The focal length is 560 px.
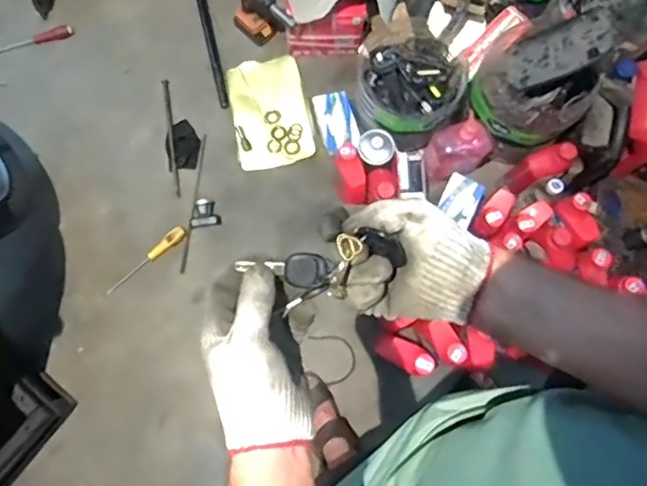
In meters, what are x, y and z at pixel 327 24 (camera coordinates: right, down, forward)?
(0.010, -0.576, 1.412)

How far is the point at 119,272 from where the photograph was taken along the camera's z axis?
1.478 meters

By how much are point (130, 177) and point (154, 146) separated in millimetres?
109

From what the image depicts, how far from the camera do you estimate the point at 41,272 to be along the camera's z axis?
1.438 m

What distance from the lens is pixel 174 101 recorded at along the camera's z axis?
156.1cm

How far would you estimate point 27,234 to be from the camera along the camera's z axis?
4.637 ft

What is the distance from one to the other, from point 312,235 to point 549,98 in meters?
0.654

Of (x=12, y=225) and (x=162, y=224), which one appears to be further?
(x=162, y=224)

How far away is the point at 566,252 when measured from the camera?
1.282 meters

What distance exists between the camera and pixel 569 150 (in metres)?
1.320

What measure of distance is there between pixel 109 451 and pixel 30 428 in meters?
0.187

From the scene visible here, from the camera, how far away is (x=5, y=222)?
120.7 cm

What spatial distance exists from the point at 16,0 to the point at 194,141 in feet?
2.385

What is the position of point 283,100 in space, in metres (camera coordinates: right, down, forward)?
(-0.115, -0.408, 1.555)

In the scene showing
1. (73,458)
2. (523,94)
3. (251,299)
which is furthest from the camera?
(73,458)

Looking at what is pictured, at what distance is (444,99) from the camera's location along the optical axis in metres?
1.340

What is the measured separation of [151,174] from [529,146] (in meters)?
0.987

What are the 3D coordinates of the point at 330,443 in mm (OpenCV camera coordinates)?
(13, 442, 1348)

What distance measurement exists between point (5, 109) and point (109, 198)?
1.415 feet

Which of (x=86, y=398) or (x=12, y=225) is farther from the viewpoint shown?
(x=86, y=398)

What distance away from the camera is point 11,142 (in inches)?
55.51

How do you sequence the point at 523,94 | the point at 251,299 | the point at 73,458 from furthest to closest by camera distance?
1. the point at 73,458
2. the point at 523,94
3. the point at 251,299

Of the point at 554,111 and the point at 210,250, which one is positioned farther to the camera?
the point at 210,250
